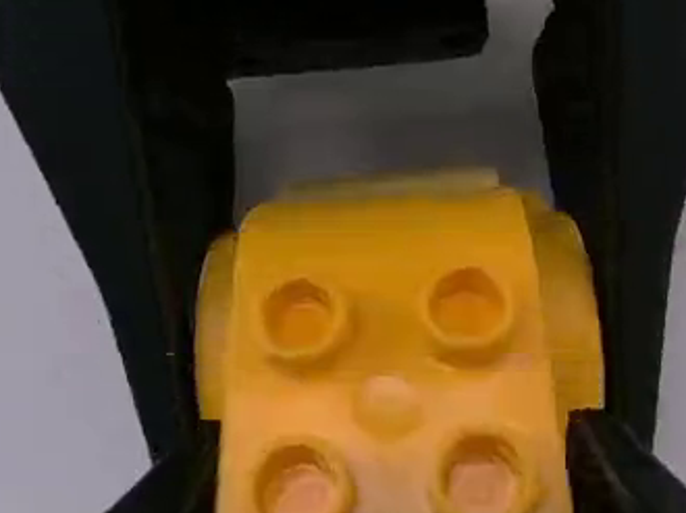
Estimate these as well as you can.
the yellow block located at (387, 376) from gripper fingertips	1.9 centimeters.
